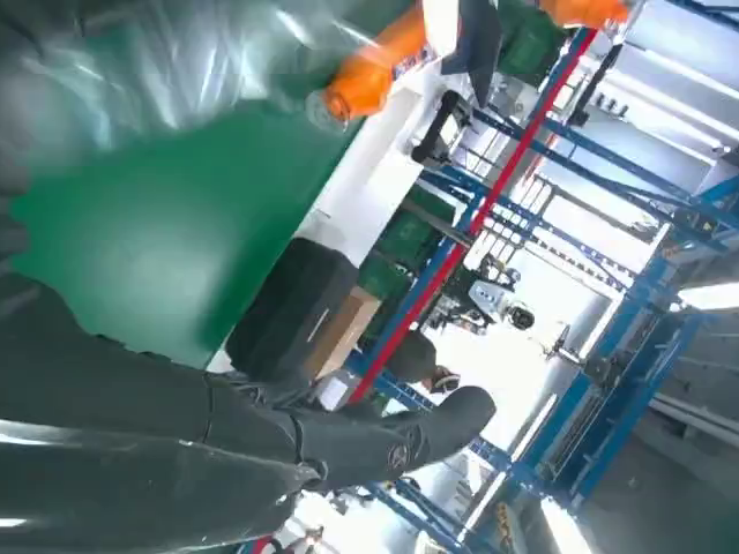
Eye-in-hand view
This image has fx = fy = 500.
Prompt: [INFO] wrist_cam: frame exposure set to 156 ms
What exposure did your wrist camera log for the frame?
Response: 156 ms

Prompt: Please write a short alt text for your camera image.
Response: A tilted wrist-camera view of a green work surface beside blue metal framing in a bright indoor workspace.

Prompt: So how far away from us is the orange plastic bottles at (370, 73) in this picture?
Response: around 0.652m

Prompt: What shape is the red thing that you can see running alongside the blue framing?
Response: A long, straight, narrow strip

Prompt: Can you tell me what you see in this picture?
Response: A tilted view of a workshop or lab with a green surface, orange objects, a dark box-like object, blue metal framing with a red strip, and dark gripper parts in the foreground.

